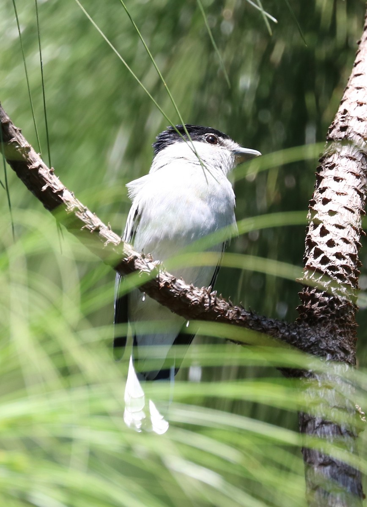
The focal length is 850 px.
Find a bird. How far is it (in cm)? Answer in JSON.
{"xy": [161, 235], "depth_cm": 36.2}
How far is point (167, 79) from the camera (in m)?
0.310
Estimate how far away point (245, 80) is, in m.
0.309
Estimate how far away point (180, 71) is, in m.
0.308
